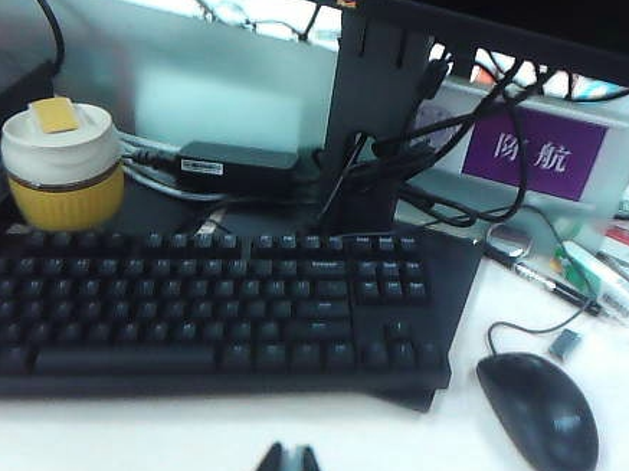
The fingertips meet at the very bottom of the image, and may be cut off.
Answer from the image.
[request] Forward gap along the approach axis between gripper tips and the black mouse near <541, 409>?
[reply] 10.4 in along the approach axis.
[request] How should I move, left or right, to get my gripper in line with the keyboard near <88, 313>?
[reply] It's left for the keyboard near <88, 313>.
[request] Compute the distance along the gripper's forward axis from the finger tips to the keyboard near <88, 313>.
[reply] Estimated 11.8 in.
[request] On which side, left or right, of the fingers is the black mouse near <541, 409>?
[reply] Right, as far as I can tell.
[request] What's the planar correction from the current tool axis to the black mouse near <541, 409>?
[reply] You'd move 5.4 in to the right and 10.9 in down.
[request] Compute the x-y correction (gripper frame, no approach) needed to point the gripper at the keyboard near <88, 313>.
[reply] To line the gripper up with the keyboard near <88, 313> in its own frame, it should move 7.2 in to the left and 8.7 in down.
